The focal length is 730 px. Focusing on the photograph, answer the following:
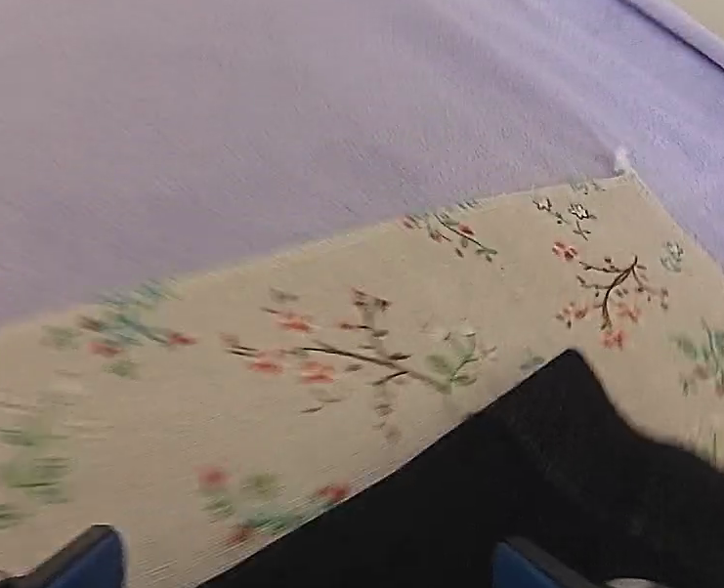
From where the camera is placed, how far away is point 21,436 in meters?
0.16

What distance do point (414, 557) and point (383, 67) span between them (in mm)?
234

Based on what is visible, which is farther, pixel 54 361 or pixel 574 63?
pixel 574 63

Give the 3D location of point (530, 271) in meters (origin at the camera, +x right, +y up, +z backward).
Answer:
(0.058, 0.009, -0.251)

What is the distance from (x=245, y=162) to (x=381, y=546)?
0.15 metres

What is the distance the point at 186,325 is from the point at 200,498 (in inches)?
2.16

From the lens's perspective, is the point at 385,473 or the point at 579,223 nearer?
the point at 385,473

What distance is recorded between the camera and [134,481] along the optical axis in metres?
0.16

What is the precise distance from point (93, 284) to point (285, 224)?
68 mm

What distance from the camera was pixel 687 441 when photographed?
0.21 metres

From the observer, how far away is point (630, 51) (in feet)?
1.31

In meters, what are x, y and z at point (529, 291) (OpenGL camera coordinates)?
(0.056, 0.001, -0.243)

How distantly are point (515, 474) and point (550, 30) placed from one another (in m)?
0.30

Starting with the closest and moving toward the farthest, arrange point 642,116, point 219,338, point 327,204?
1. point 219,338
2. point 327,204
3. point 642,116

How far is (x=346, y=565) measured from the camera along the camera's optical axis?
0.528ft

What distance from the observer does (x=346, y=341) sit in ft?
0.69

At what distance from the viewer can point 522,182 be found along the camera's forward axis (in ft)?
0.95

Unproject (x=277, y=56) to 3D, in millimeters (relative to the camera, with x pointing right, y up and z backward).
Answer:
(-37, 109, -319)

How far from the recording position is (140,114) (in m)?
0.27

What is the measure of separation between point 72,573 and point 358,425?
0.321ft

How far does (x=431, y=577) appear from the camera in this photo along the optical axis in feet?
0.54

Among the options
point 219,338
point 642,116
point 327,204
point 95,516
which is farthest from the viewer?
point 642,116
